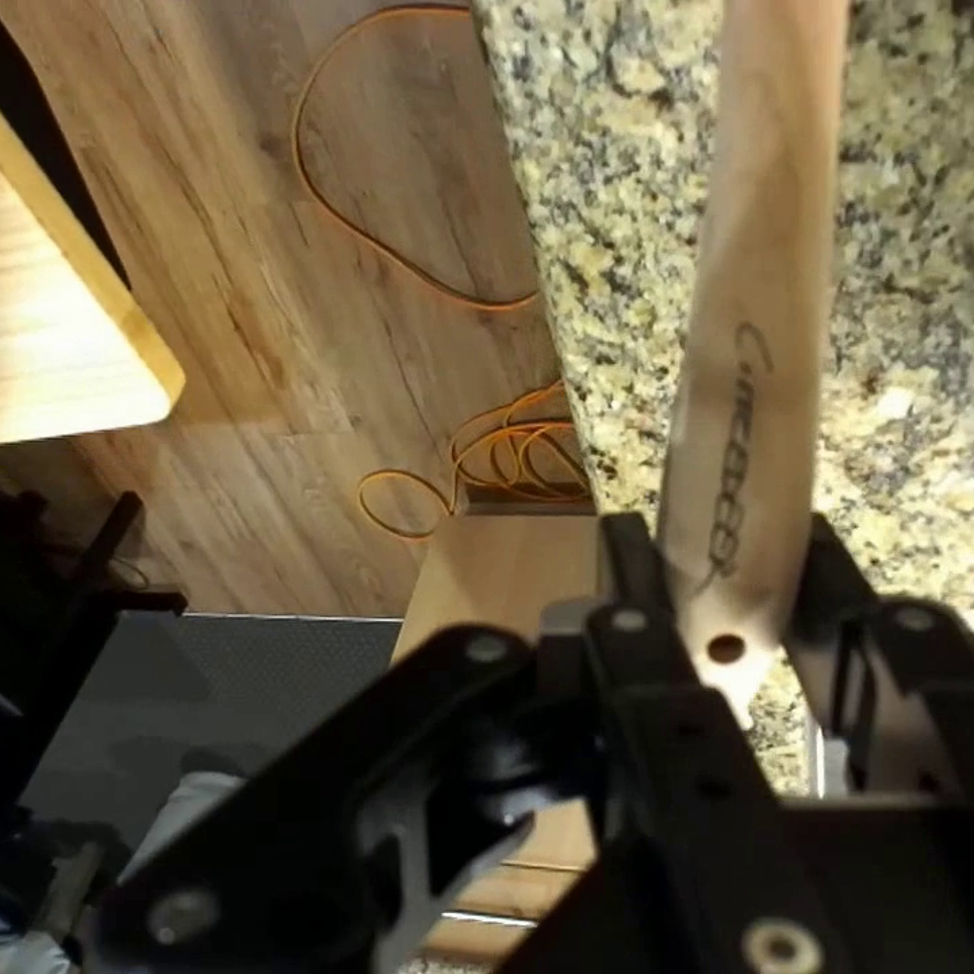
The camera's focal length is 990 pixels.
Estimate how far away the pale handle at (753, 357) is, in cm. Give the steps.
Real size ≈ 2.0 cm
Edge pixels: (685, 349), (821, 366)
Apparent size = sqrt((821 - 685)^2 + (366 - 349)^2) = 137 px
Depth = focal length * real size / apparent size = 990 * 2.0 / 137 = 14.5 cm
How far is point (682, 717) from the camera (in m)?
0.100
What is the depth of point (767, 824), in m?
0.083
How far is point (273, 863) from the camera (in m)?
0.087
